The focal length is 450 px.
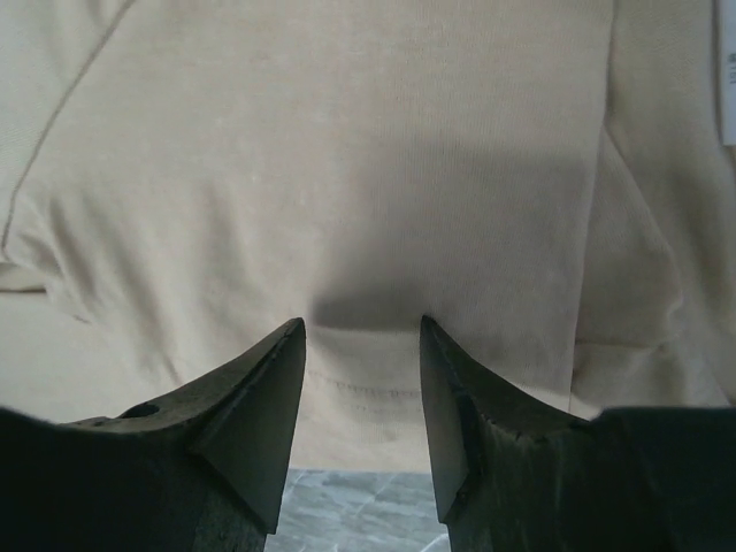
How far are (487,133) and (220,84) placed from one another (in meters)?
0.075

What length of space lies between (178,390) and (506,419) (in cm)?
6.2

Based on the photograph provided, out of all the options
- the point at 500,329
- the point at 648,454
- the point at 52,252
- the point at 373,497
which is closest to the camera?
the point at 648,454

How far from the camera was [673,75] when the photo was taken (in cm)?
9.6

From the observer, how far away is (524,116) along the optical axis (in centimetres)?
10.8

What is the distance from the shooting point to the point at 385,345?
15.5 cm

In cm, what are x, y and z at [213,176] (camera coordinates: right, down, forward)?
(-5.1, -3.0, 14.0)

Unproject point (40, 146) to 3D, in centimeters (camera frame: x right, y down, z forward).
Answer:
(-11.5, -4.4, 15.3)

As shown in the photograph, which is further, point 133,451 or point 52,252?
point 52,252

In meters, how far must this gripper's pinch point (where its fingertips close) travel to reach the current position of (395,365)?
0.021

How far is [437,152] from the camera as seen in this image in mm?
118

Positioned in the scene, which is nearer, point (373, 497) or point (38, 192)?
point (38, 192)

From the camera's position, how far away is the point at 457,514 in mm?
82

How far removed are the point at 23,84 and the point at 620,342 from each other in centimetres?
20.4

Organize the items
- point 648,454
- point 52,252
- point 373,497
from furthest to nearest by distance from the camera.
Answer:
point 373,497 > point 52,252 > point 648,454

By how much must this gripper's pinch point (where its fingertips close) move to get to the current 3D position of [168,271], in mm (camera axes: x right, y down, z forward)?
(-70, -19, 12)

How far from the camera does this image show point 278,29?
11.4 centimetres

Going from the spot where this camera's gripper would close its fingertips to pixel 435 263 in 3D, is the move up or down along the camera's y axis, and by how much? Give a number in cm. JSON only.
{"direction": "up", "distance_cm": 2.1}

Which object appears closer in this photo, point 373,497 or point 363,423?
point 363,423

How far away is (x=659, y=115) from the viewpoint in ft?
0.331

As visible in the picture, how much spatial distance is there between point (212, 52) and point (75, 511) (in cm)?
11.5

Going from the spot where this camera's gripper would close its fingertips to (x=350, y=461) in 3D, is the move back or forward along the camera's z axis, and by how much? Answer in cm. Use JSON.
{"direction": "forward", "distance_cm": 4.8}

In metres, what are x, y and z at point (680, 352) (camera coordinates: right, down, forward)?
(0.088, 0.023, 0.130)

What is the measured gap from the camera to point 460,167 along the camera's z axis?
0.388ft

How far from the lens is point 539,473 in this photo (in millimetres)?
47

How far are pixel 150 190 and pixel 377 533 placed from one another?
0.204 meters
